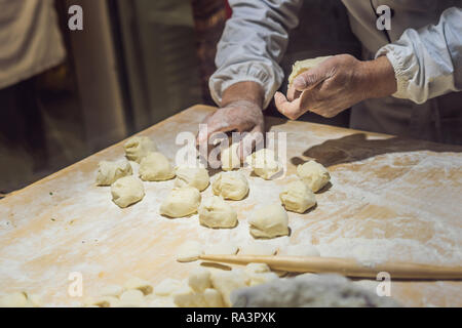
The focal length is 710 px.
- Longest side of the flour-dusted dough ball at 181,202 — how long? Tell me briefly.
- Around 5.2 centimetres, longest side.
- What's the distance to the flour-dusted dough ball at 181,202 from the camera position? Tell me briefly.
- Looks like 83.8 centimetres.
